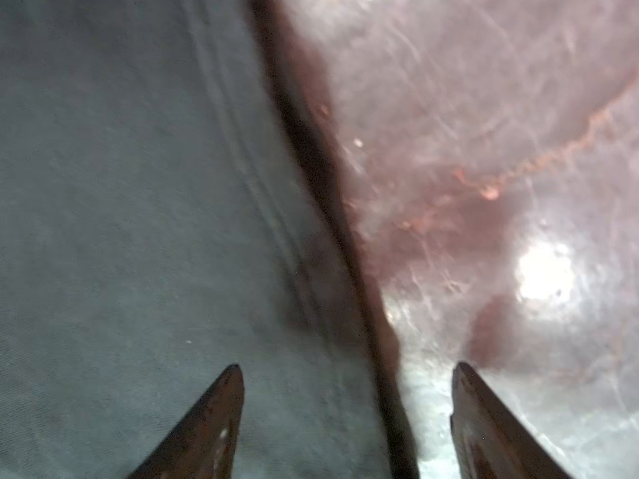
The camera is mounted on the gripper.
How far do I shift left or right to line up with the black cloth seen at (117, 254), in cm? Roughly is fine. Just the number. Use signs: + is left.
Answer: 8
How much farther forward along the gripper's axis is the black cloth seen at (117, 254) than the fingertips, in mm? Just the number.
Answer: 32
